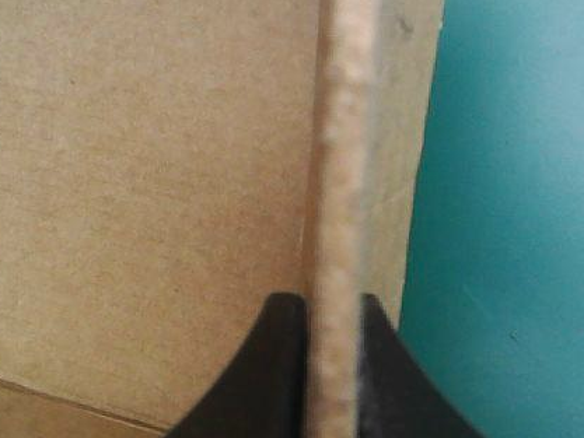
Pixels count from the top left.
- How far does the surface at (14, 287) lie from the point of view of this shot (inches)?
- Depth: 7.5in.
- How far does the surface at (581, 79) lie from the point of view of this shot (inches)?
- Depth: 9.7in.
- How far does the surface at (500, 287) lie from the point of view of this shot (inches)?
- Depth: 10.1in.
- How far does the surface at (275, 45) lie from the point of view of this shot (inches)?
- Depth: 6.2in.
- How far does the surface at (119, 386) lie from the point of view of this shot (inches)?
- Depth: 7.5in.
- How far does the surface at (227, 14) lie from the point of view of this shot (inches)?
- Depth: 6.2in.
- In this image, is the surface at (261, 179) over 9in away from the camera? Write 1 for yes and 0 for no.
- 0
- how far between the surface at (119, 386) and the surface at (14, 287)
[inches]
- It comes to 1.5in.
